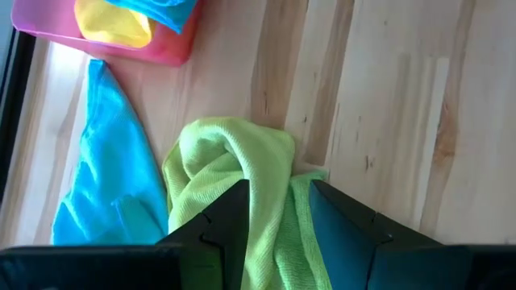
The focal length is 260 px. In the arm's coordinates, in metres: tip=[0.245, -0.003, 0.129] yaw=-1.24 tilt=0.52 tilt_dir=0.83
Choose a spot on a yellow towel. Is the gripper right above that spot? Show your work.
Yellow towel: pixel (111, 24)
Where the gripper would land: (311, 182)
Error right in the picture ≈ -0.188 m
Error up in the picture ≈ 0.157 m
Picture right, in the arm's axes = (cos(yaw), sin(yaw)) = (cos(-1.24), sin(-1.24)) = (0.325, -0.946)
Picture up, in the arm's axes = (-sin(yaw), cos(yaw)) = (0.946, 0.325)
Move = error right * picture right + error up * picture up = -0.188 * (0.325, -0.946) + 0.157 * (0.946, 0.325) = (0.087, 0.229) m
Goal = tip + move = (0.245, -0.003) + (0.087, 0.229) = (0.332, 0.226) m
Length of the move = sqrt(0.087^2 + 0.229^2) = 0.245 m
Lined up (within 0.02 m)? 0.245 >= 0.02, so no
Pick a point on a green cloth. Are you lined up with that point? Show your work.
Green cloth: pixel (214, 156)
Where the gripper would land: (311, 182)
Error right in the picture ≈ -0.090 m
Error up in the picture ≈ 0.025 m
Picture right, in the arm's axes = (cos(yaw), sin(yaw)) = (cos(-1.24), sin(-1.24)) = (0.325, -0.946)
Picture up, in the arm's axes = (-sin(yaw), cos(yaw)) = (0.946, 0.325)
Move = error right * picture right + error up * picture up = -0.090 * (0.325, -0.946) + 0.025 * (0.946, 0.325) = (-0.006, 0.093) m
Goal = tip + move = (0.245, -0.003) + (-0.006, 0.093) = (0.239, 0.090) m
Length of the move = sqrt((-0.006)^2 + 0.093^2) = 0.093 m
Lined up (within 0.02 m)? 0.093 >= 0.02, so no
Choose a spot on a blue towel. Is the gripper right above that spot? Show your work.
Blue towel: pixel (111, 210)
Where the gripper would land: (311, 182)
Error right in the picture ≈ -0.212 m
Error up in the picture ≈ -0.031 m
Picture right, in the arm's axes = (cos(yaw), sin(yaw)) = (cos(-1.24), sin(-1.24)) = (0.325, -0.946)
Picture up, in the arm's axes = (-sin(yaw), cos(yaw)) = (0.946, 0.325)
Move = error right * picture right + error up * picture up = -0.212 * (0.325, -0.946) + (-0.031) * (0.946, 0.325) = (-0.098, 0.190) m
Goal = tip + move = (0.245, -0.003) + (-0.098, 0.190) = (0.147, 0.187) m
Length of the move = sqrt((-0.098)^2 + 0.190^2) = 0.214 m
Lined up (within 0.02 m)? 0.214 >= 0.02, so no
